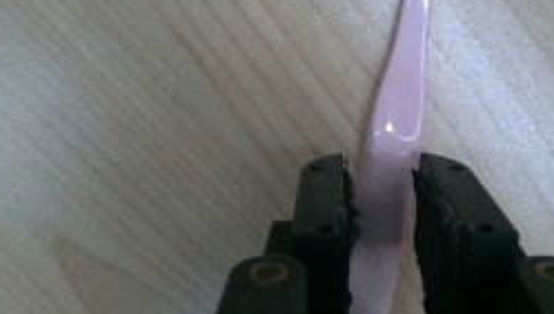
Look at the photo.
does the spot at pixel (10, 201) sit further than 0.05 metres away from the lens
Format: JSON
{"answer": true}
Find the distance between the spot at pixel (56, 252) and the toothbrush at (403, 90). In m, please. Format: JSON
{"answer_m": 0.095}
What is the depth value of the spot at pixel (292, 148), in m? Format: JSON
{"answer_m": 0.118}
